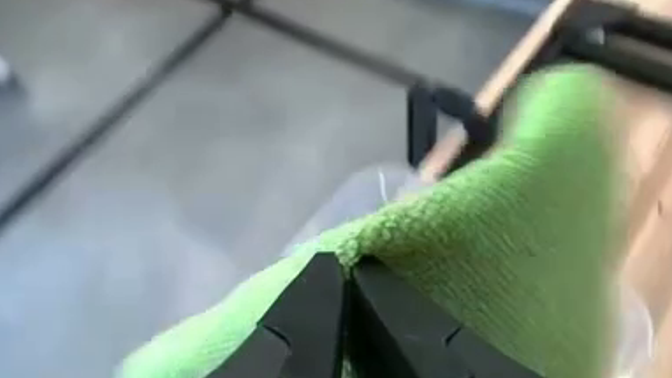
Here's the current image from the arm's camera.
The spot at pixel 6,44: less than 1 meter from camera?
Nope

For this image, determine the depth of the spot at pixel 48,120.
Approx. 1.93 meters

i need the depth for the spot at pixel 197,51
Approx. 2.02 meters

